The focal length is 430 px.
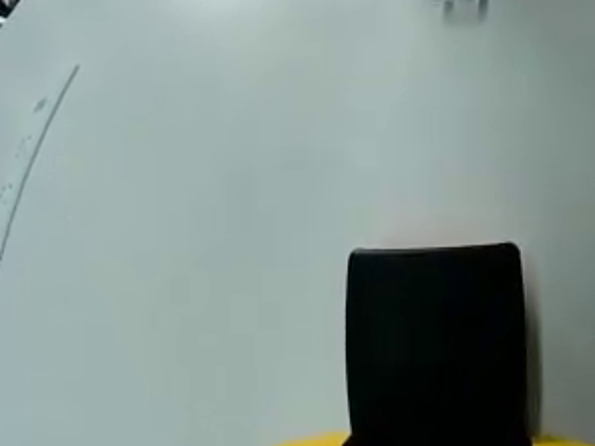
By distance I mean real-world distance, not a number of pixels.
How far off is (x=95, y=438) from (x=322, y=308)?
14.1cm

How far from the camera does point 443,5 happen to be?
18.6 cm

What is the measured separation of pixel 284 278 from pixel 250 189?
0.04m

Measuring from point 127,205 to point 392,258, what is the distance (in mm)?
160

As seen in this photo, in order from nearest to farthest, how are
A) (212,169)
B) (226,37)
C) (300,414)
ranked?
(300,414), (212,169), (226,37)

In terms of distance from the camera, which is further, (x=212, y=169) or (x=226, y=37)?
(x=226, y=37)

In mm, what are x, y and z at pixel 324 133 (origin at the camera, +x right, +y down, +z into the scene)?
(11, -38, 181)

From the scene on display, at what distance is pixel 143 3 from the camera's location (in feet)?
1.02

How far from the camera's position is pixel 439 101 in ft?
0.54

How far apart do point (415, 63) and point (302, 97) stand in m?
0.05

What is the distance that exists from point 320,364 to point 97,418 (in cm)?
12.6

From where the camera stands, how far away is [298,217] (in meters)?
0.17

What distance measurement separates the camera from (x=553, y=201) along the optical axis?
0.13m

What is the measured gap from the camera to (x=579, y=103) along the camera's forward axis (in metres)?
0.14

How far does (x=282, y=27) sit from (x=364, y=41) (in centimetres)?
5.5

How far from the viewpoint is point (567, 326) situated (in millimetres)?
115

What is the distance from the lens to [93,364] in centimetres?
19.1

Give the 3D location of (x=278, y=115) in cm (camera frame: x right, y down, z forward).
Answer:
(-1.0, -5.0, 19.5)

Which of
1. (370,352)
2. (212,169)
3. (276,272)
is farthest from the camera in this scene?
(212,169)

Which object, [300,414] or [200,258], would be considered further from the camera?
[200,258]

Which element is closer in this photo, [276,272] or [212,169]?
[276,272]

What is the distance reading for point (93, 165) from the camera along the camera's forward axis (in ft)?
0.80

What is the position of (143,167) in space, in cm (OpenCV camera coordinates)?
(-8.6, -2.9, 22.1)
